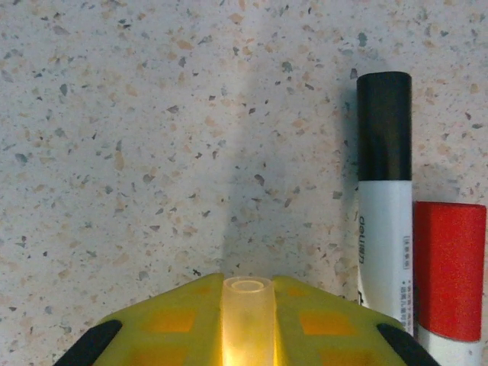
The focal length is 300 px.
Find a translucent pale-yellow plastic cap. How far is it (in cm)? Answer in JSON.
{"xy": [245, 301], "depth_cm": 8.2}
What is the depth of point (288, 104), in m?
0.10
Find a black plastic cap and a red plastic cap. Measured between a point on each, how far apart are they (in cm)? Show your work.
Black plastic cap: pixel (383, 115), depth ~ 8.3 cm
Red plastic cap: pixel (451, 268), depth ~ 8.4 cm
Difference in the image plane ~ 4.7 cm
Depth difference = 8.4 - 8.3 = 0.1 cm
Straight-line distance = sqrt(difference in the image plane**2 + depth difference**2) = sqrt(4.7**2 + 0.1**2) = 4.7 cm
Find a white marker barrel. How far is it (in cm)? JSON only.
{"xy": [383, 244], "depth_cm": 8.3}
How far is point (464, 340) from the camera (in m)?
0.08
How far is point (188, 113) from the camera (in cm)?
9.6
